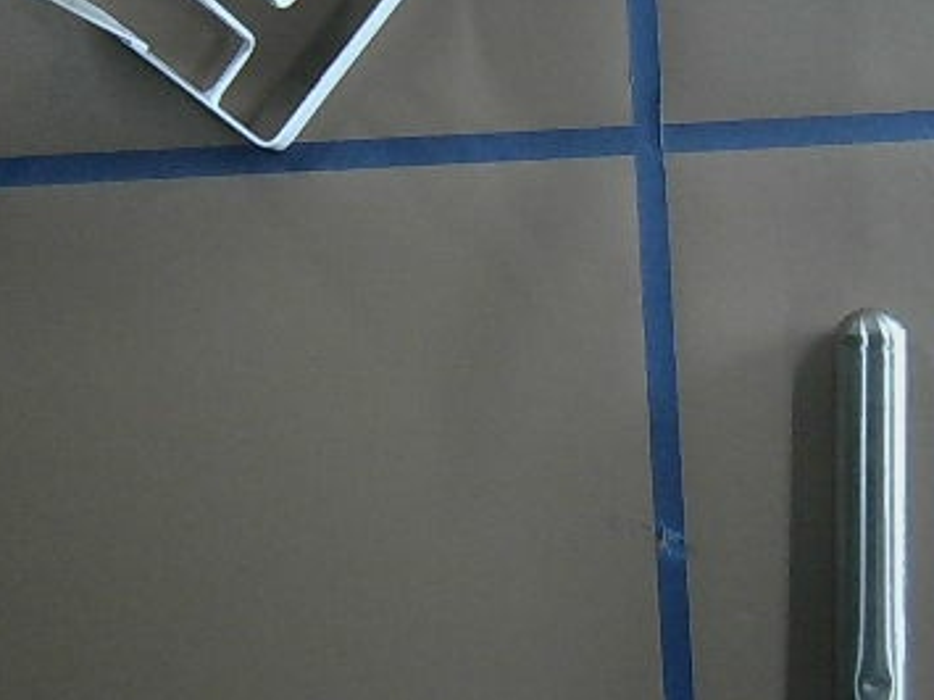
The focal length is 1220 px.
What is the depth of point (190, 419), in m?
0.402
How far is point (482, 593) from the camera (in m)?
0.403
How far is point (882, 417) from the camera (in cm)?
39.4
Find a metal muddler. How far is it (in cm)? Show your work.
Pixel: (872, 351)
Endpoints: (837, 603), (906, 603)
Size in the image = 906 - 837 = 69 px
Actual size ≈ 2.2 cm
Distance from the camera = focal length × actual size / size in the image = 1220 × 2.2 / 69 = 38.9 cm
